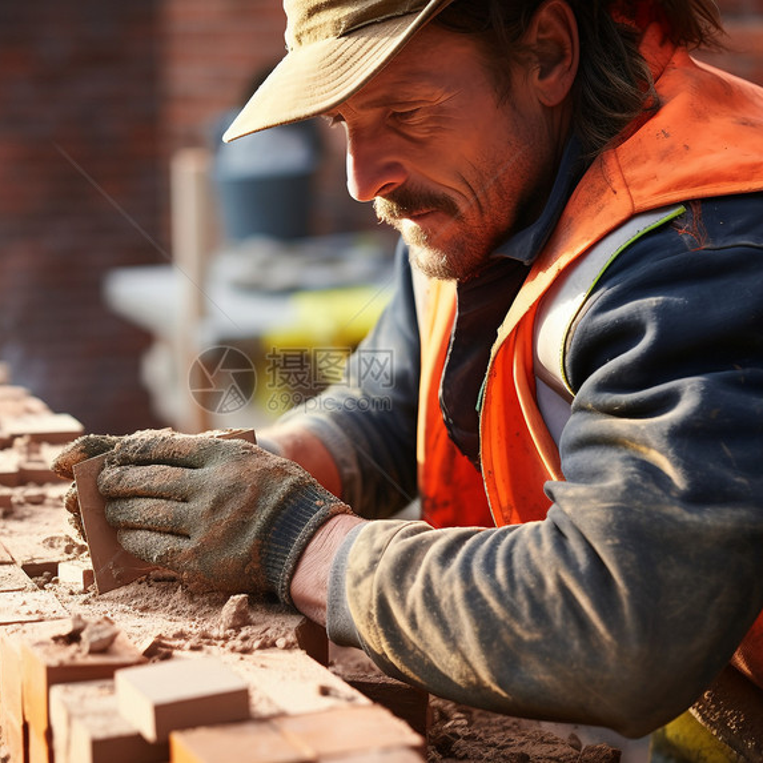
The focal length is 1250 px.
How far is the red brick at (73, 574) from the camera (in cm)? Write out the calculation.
Opposite edges: (57, 576), (93, 576)
Physical size: about 6.3 cm
Size in pixels = 93 - 57 = 36 px
Depth = focal length * physical size / size in pixels = 1250 * 6.3 / 36 = 218.8 cm
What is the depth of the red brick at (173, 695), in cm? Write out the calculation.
Opposite edges: (118, 710), (248, 686)
Physical size: about 16.5 cm
Size in pixels = sqrt((248 - 118)^2 + (710 - 686)^2) = 132 px
Depth = focal length * physical size / size in pixels = 1250 * 16.5 / 132 = 156.2 cm
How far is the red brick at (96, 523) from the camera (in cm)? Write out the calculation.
Opposite edges: (76, 464), (128, 584)
Physical size: about 22.2 cm
Size in pixels = sqrt((128 - 76)^2 + (584 - 464)^2) = 131 px
Depth = focal length * physical size / size in pixels = 1250 * 22.2 / 131 = 211.8 cm
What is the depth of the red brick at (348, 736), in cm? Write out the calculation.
Opposite edges: (282, 732), (416, 733)
Physical size: about 16.7 cm
Size in pixels = sqrt((416 - 282)^2 + (733 - 732)^2) = 134 px
Depth = focal length * physical size / size in pixels = 1250 * 16.7 / 134 = 155.8 cm
